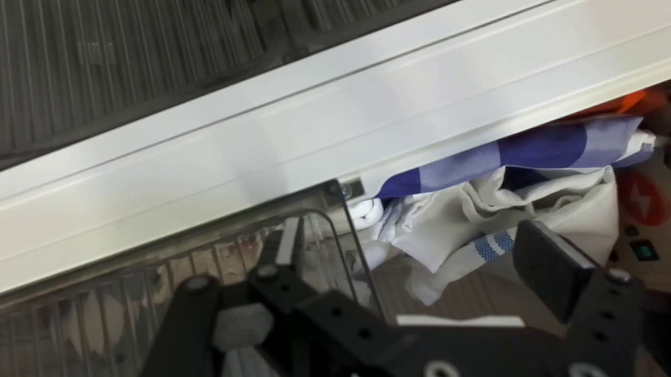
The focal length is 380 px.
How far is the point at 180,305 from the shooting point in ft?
0.32

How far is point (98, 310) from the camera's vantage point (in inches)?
7.10

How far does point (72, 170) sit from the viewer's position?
0.18m

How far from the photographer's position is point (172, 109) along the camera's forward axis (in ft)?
0.61

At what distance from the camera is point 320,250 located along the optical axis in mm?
167

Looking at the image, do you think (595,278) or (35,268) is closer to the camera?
(595,278)

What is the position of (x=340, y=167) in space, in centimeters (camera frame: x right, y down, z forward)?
(0.2, -0.9, 16.8)

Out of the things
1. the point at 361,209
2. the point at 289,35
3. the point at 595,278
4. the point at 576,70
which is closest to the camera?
the point at 595,278

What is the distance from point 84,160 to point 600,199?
0.28 metres

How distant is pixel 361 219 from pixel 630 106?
0.543 ft

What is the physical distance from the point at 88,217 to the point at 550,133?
0.23 metres

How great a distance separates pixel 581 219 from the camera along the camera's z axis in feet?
0.80

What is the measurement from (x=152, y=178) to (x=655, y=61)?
8.80 inches

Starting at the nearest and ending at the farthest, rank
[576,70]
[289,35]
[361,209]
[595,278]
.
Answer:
[595,278], [576,70], [289,35], [361,209]

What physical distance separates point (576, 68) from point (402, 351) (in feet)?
0.50

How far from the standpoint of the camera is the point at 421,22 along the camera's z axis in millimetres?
182

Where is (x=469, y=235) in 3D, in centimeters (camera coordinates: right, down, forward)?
(10.3, 3.6, 29.5)

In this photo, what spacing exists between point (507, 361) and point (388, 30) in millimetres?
151

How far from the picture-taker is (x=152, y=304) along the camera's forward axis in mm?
178

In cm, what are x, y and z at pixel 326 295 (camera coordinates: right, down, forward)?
(-0.2, 2.7, 9.7)

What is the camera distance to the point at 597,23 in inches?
6.64

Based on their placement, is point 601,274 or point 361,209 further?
point 361,209

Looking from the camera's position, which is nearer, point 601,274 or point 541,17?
point 601,274
